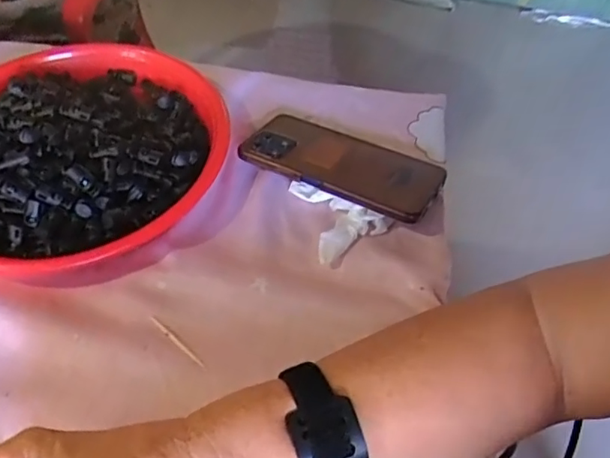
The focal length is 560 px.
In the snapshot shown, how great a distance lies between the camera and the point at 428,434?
0.986ft

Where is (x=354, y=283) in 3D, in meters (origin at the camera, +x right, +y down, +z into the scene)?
(0.036, 0.040, 0.407)

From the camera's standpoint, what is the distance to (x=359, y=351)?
0.319 meters

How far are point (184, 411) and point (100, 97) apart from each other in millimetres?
281

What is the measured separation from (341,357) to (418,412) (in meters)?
0.050

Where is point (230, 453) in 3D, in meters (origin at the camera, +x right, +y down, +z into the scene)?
(-0.037, 0.111, 0.274)

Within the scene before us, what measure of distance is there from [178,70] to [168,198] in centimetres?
15.4

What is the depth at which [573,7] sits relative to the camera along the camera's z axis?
1.503 meters

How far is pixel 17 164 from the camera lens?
1.363ft

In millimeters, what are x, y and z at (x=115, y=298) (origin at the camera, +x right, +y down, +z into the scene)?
(-134, 49, 394)

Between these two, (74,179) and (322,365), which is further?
(74,179)

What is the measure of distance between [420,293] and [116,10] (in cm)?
67.0

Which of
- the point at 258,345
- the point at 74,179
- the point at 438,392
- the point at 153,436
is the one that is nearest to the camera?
the point at 153,436

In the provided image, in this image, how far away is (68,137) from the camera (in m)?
0.442

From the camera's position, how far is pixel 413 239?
0.435m

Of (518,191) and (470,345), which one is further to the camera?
(518,191)

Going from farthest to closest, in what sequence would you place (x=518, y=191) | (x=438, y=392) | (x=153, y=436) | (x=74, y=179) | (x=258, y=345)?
(x=518, y=191) > (x=74, y=179) > (x=258, y=345) > (x=438, y=392) > (x=153, y=436)

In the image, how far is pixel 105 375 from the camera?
0.357 m

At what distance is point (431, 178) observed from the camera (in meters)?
0.455

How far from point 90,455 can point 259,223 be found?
8.85 inches

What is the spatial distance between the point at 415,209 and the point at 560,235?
5.272 ft

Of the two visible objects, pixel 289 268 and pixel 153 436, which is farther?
pixel 289 268

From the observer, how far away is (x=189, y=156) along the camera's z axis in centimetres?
45.1
